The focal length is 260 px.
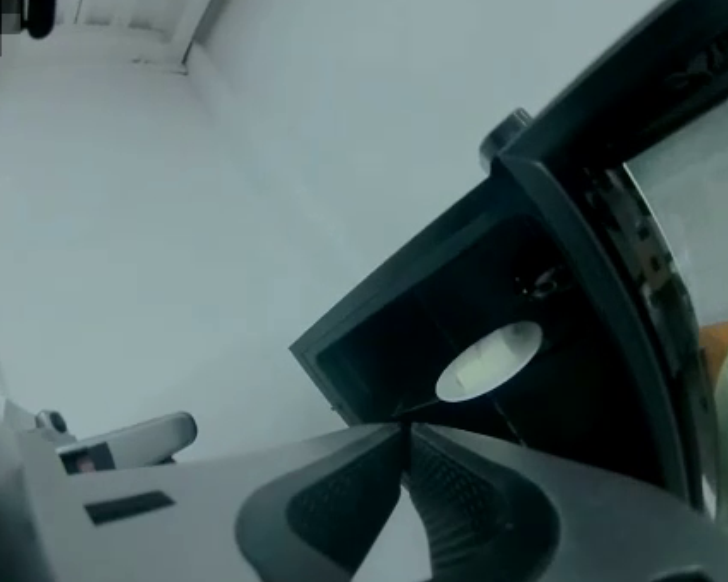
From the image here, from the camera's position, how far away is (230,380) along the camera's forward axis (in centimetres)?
59.4

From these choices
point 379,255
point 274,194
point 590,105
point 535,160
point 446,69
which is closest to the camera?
point 590,105

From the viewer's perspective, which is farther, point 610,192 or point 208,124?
point 208,124

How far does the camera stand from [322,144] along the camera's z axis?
31.83 inches

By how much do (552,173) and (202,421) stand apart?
0.696 metres

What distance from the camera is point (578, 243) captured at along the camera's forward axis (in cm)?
9.9

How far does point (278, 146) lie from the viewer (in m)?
0.924

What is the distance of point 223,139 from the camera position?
3.381ft

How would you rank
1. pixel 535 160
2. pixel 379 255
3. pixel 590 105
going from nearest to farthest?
pixel 590 105 < pixel 535 160 < pixel 379 255

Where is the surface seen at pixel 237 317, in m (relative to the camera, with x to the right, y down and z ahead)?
(-0.351, 0.070, 0.697)

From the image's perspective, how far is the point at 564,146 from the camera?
0.087 m

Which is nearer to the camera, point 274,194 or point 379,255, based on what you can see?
point 379,255

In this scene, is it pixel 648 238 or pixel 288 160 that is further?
pixel 288 160

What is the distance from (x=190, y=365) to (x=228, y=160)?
84.3 cm

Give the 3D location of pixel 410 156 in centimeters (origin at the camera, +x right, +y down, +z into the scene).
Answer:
(11.6, -36.8, 65.6)

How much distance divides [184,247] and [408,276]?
739mm

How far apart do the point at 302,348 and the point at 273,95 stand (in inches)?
40.15

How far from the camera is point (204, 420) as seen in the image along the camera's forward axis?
510 millimetres

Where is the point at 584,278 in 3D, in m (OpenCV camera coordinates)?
(0.111, -0.008, 0.102)

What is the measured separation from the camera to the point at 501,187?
6.52 inches

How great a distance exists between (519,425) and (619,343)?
589 mm

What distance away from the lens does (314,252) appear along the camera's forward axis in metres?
0.959

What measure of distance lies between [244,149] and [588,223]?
1280mm
